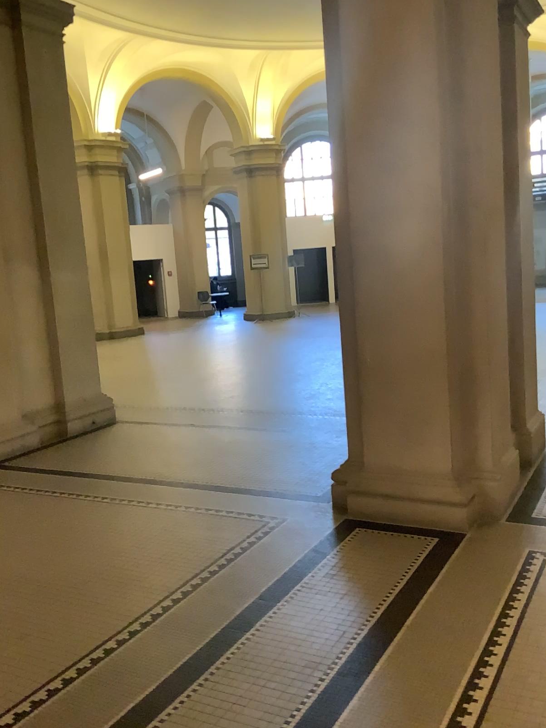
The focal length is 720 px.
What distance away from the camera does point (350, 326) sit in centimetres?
430

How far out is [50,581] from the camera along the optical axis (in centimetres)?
374

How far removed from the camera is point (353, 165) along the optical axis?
13.5ft

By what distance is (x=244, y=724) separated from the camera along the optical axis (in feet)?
8.16

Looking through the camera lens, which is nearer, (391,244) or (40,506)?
(391,244)

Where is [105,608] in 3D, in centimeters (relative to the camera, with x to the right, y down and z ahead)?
(-79, 114, 339)

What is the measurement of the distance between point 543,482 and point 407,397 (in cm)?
121

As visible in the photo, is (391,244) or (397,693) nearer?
(397,693)

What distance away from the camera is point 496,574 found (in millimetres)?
3473

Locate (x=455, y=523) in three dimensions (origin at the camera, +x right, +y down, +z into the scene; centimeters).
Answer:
(101, 88, 405)

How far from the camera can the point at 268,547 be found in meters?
4.00

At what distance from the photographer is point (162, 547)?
4104 millimetres

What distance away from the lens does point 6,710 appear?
2.60 metres

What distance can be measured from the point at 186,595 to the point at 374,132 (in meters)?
2.66

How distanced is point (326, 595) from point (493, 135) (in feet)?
8.68

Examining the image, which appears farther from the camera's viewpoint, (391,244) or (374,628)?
(391,244)

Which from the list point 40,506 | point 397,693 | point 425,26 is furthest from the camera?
point 40,506

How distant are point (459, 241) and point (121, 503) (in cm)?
276

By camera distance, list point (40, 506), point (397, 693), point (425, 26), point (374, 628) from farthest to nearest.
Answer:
point (40, 506)
point (425, 26)
point (374, 628)
point (397, 693)

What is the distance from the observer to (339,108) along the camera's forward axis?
4118 millimetres

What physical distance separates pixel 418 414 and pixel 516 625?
1443 mm

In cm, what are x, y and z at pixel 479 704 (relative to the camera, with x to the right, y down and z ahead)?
(70, 116, 250)

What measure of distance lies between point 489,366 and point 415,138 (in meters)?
1.36
